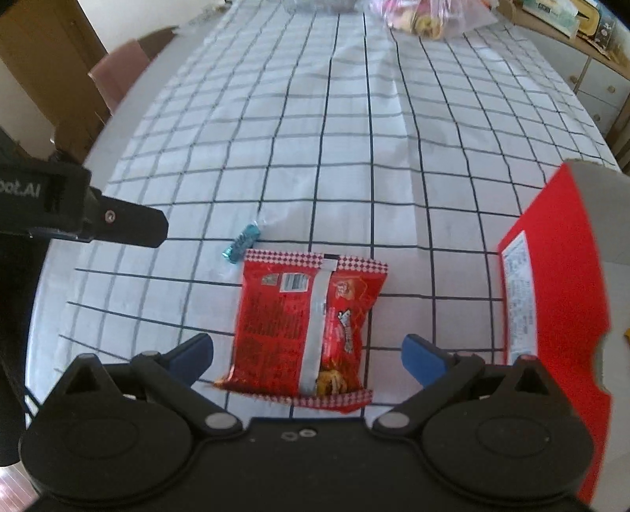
From the viewpoint of this photo, point <186, 169> is 27.7 cm away.
From where the picture was taken, point <365, 62> is about 31.1 cm away.
Compared with point <386, 173>, point <336, 78> is farther from the lens by 6.4 cm.
As far as I can tell, point <239, 184> is 25.7 cm from the camera.
Point <554, 264> sits 12.1 cm from the camera.
As the crow flies, point <336, 78> to point <554, 264> is 31.1 cm.
Point <350, 58> sits 31.7 cm from the camera.
